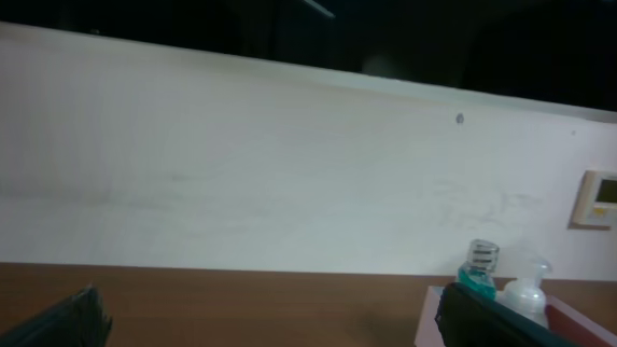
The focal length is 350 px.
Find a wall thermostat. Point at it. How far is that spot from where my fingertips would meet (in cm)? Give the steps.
Where the fingertips would meet: at (273, 303), depth ≈ 9.5 cm
Wall thermostat: at (597, 209), depth ≈ 76.7 cm
Forward = object depth - fingertip depth = 76.7 - 9.5 = 67.2 cm
Right of the fingertips ≈ 71.1 cm
Down from the fingertips ≈ 3.2 cm
Total distance = √(forward² + right² + down²) = √(67.2² + 71.1² + 3.2²) = 97.9 cm
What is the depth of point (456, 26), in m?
0.666
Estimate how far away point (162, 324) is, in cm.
47.7
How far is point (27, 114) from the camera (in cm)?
54.6
